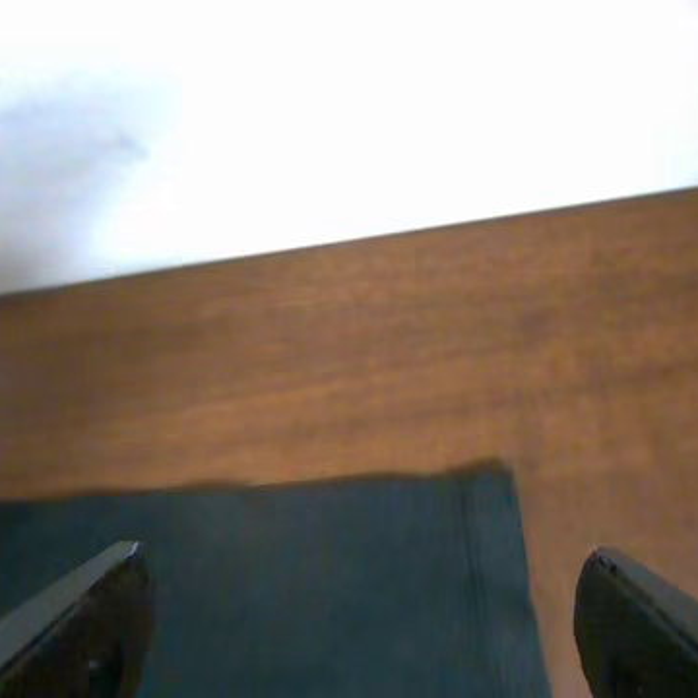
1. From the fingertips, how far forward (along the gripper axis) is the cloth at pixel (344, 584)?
14.6 centimeters
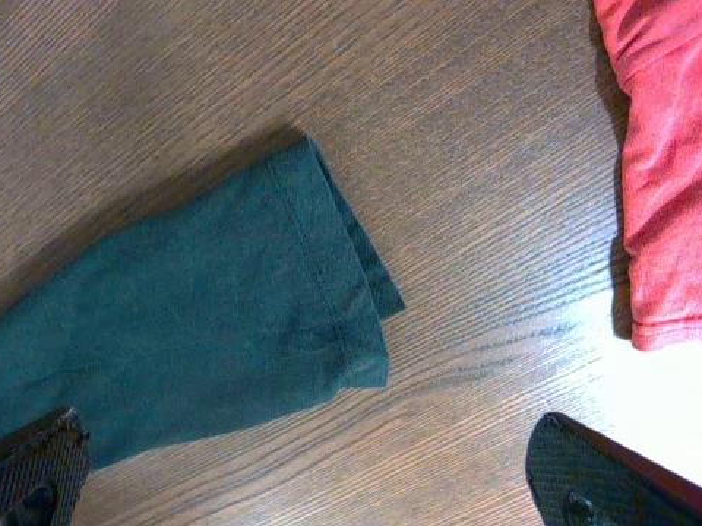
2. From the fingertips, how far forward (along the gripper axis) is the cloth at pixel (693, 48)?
15.7 centimeters
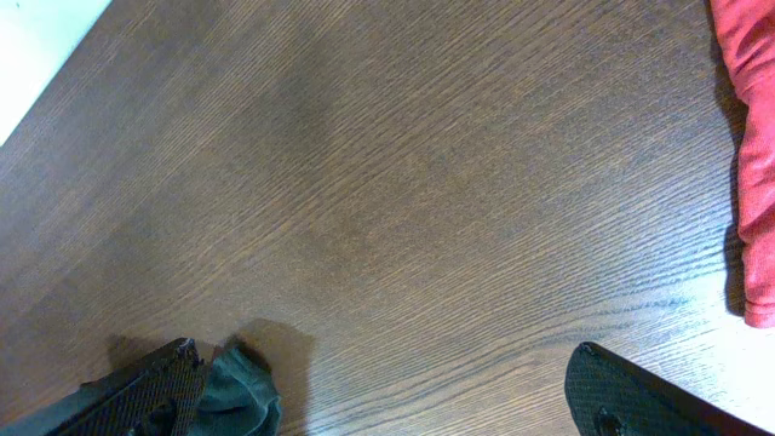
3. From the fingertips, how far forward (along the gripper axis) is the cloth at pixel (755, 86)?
13.8 centimeters
